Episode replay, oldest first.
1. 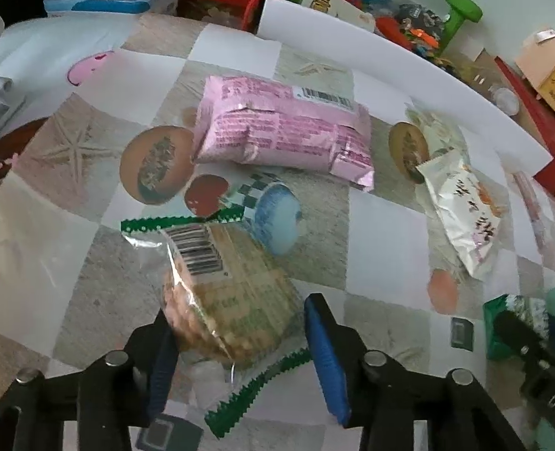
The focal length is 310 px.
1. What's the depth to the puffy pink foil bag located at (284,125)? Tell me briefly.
It's 146 millimetres away.
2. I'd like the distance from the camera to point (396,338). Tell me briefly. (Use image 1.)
148 millimetres or so.
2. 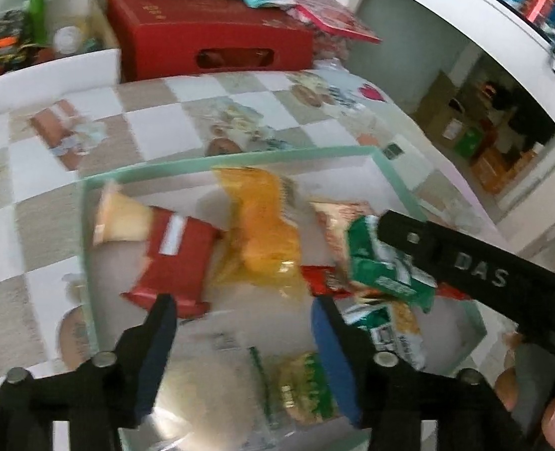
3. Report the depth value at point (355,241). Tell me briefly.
It's about 199 millimetres away.
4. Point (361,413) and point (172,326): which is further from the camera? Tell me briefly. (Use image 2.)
Point (172,326) lies farther out.
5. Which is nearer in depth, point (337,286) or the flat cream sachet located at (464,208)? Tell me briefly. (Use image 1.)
Going with point (337,286).
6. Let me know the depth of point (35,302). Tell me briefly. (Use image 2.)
156 millimetres.
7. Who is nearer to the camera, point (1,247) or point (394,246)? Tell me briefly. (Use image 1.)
Point (1,247) is closest.
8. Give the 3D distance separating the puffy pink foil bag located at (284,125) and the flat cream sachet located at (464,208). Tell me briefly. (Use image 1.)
Estimated: 138 millimetres.
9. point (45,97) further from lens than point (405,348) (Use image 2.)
yes
